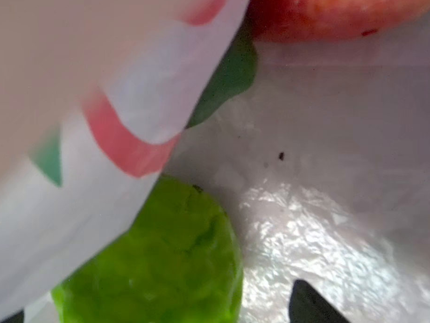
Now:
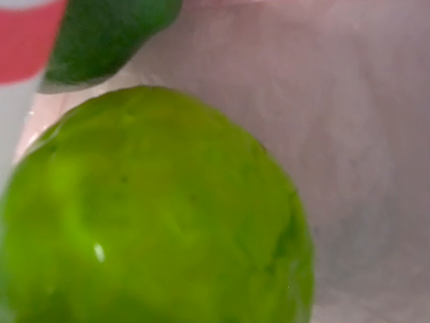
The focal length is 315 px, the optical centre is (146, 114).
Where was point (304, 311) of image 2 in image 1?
moved
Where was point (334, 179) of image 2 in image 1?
[357, 211]
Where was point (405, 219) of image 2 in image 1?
[413, 249]
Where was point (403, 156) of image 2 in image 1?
[414, 200]
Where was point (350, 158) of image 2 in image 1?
[371, 196]
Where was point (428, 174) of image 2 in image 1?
out of view
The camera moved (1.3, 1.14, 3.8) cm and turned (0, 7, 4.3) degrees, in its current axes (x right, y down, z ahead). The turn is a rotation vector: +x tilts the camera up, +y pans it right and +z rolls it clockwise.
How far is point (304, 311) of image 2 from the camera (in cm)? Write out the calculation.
Match in image 1: it moved, so can't triangulate
Estimated depth ≈ 6.5 cm
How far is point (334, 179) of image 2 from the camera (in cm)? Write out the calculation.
Match in image 1: (357, 211)
Lens distortion: small, but non-square pixels can throw off triangulation
Estimated depth ≈ 9.7 cm
